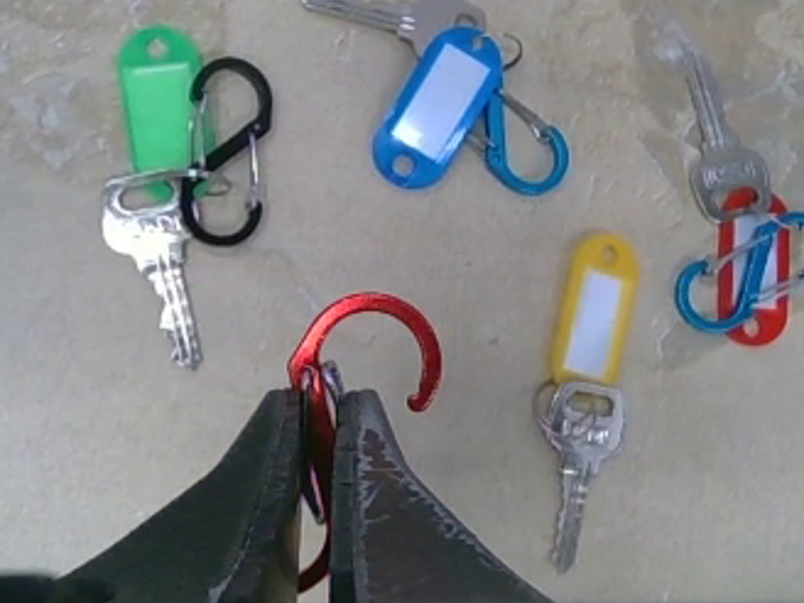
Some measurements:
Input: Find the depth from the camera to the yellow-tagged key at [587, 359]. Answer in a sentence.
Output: The distance between the lens and the yellow-tagged key at [587, 359] is 27.5 cm.
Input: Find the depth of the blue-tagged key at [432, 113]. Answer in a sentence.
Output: The distance between the lens and the blue-tagged key at [432, 113] is 26.6 cm.
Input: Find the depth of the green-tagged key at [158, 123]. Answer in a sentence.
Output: The distance between the lens and the green-tagged key at [158, 123] is 25.3 cm.
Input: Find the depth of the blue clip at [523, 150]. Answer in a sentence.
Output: The distance between the lens and the blue clip at [523, 150] is 27.9 cm.
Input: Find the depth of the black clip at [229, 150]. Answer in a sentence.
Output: The distance between the lens and the black clip at [229, 150] is 25.3 cm.
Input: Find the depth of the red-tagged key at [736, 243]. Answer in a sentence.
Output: The distance between the lens and the red-tagged key at [736, 243] is 29.0 cm.
